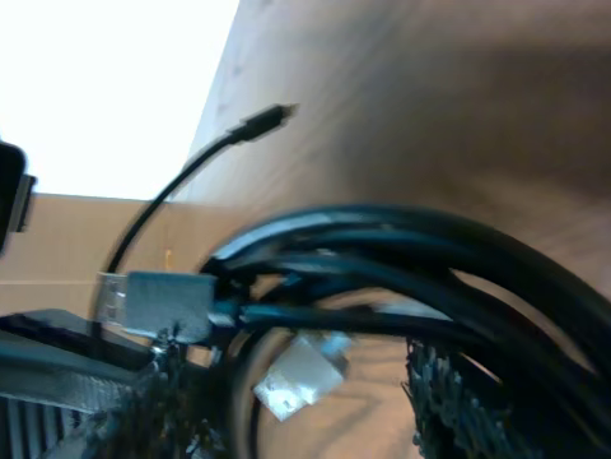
Query: What's the camera's distance to the point at (171, 175)? Don't use digits.
Result: Ninety-seven centimetres.
Query: What's the camera's distance to the point at (245, 286)? Don't use digits.
Result: Eleven centimetres.
Query: What's the camera's distance to the point at (531, 52)? Don't use digits.
Result: Sixteen centimetres.
Query: What's the camera's distance to the point at (313, 135)? Don't use digits.
Result: Thirty-three centimetres.
Query: What's the camera's distance to the point at (127, 75)? Don't use digits.
Result: Sixty-seven centimetres.
Query: What's the camera's distance to the point at (176, 218)? Don't use digits.
Result: Ninety-six centimetres.
Query: depth of the point at (525, 79)
Don't use digits.
Result: Seventeen centimetres.
Query: Please compute the straight-line distance between the point at (525, 79) and the point at (171, 175). Don't use digits.
Result: Ninety centimetres.
